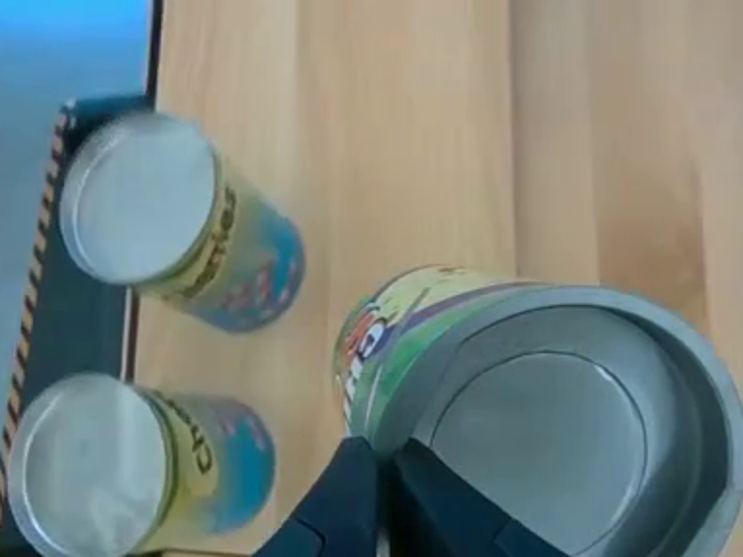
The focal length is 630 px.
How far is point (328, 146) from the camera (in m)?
0.326
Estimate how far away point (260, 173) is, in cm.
33.5
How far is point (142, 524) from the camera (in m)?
0.216
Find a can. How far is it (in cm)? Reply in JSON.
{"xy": [177, 231], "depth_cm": 23.0}
